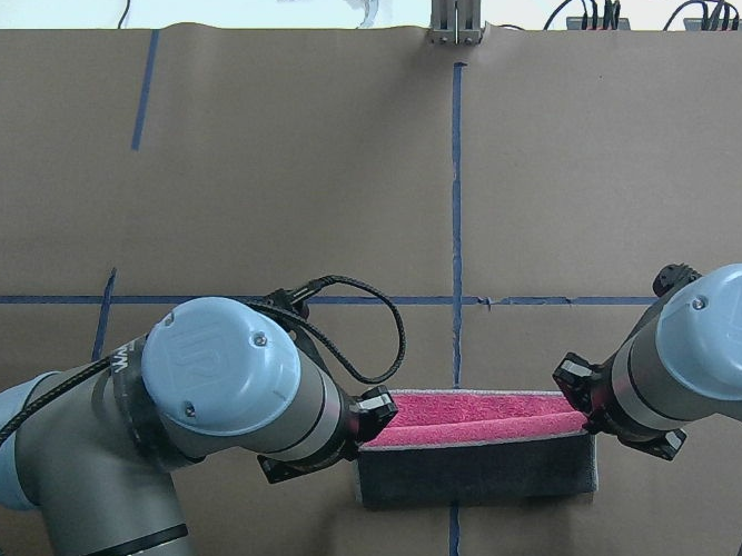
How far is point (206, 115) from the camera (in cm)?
98.5
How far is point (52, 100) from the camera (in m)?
0.99
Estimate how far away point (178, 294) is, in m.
0.90
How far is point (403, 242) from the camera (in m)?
0.93
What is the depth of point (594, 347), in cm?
87.9
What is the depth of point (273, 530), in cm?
80.1
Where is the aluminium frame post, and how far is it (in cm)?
(454, 18), 99.2 cm
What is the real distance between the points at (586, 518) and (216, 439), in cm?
45.4
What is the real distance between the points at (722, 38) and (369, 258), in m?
0.57
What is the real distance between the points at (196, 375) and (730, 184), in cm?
75.3
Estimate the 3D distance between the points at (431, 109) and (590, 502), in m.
0.54
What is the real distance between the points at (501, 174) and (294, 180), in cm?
25.4
